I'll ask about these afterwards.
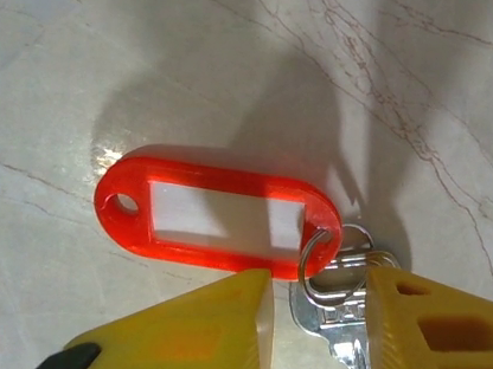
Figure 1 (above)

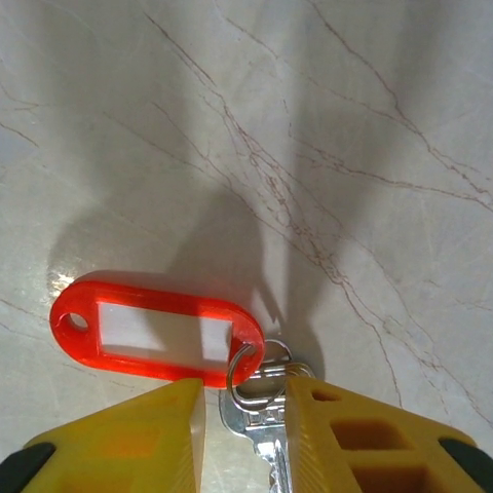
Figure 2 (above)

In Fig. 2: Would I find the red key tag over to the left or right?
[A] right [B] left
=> [B] left
